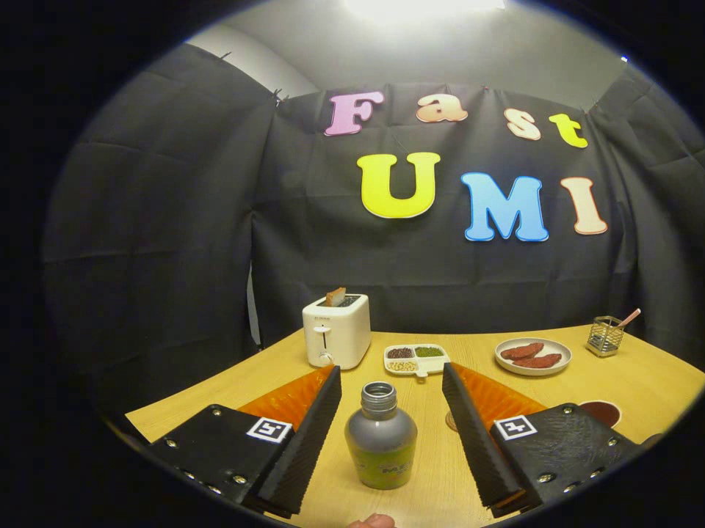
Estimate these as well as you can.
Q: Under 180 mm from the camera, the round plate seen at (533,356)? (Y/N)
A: N
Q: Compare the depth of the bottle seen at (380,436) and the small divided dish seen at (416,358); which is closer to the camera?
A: the bottle
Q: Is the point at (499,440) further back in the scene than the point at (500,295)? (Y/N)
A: N
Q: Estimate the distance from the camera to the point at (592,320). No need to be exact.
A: approximately 575 mm
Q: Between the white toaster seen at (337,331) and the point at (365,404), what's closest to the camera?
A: the point at (365,404)
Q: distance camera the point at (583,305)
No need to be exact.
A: approximately 598 mm
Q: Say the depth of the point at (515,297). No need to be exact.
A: approximately 696 mm
